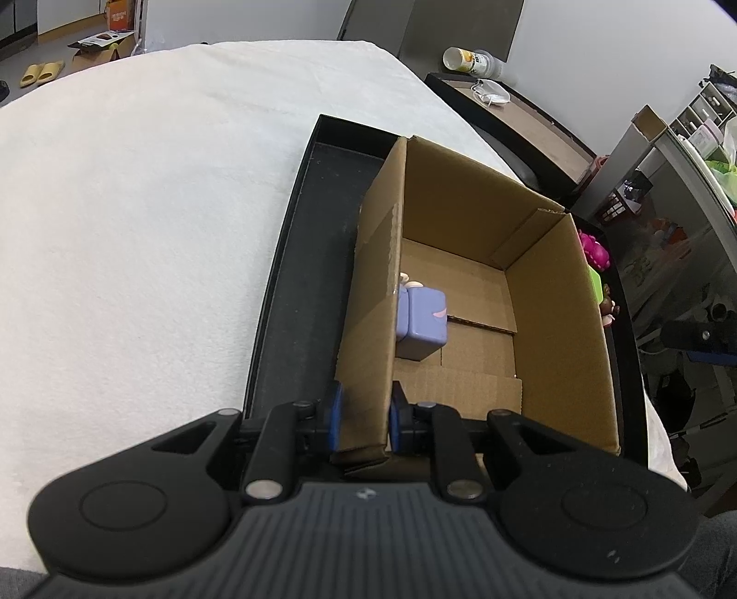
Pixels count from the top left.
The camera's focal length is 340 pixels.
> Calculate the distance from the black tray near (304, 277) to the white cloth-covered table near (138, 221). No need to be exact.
About 14cm.
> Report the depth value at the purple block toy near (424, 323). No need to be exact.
The depth is 21cm.
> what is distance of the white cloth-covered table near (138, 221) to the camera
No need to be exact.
I'd say 22cm.
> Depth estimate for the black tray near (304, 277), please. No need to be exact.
Looks like 25cm.
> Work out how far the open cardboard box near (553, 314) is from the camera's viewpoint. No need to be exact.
It's about 23cm away.
